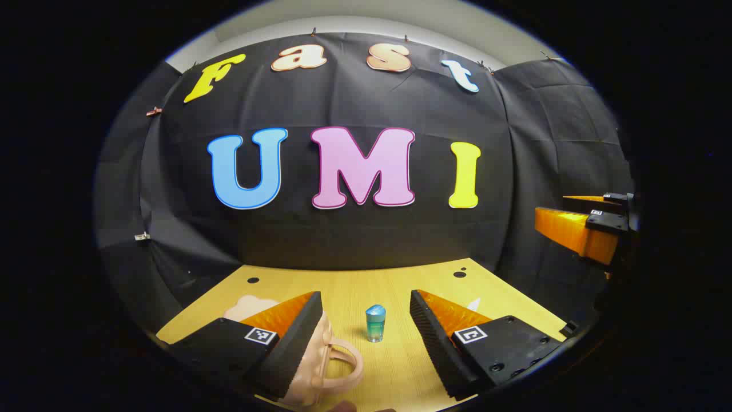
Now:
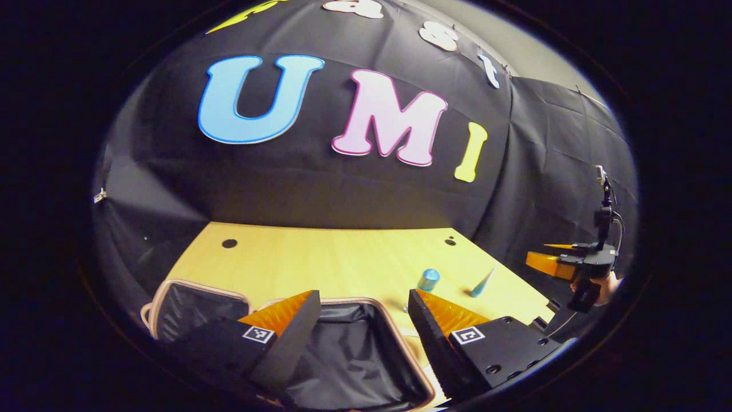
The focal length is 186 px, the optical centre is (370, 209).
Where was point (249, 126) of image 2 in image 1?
[250, 195]
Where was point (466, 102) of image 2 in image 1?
[442, 121]
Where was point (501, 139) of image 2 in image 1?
[503, 148]
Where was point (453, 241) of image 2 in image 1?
[463, 273]
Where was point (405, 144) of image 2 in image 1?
[379, 188]
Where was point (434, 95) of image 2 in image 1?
[397, 129]
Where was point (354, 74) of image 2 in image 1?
[313, 135]
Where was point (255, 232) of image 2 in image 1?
[274, 272]
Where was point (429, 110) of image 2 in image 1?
[395, 147]
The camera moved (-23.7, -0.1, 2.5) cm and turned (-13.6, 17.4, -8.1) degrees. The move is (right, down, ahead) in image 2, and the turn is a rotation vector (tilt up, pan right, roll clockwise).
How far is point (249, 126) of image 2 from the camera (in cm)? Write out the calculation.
Same point in image 1: (250, 195)
Lens distortion: too large to triangulate
Estimated depth ≈ 33.9 cm
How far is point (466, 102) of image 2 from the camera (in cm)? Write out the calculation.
Same point in image 1: (442, 121)
Lens distortion: too large to triangulate
Estimated depth ≈ 54.9 cm
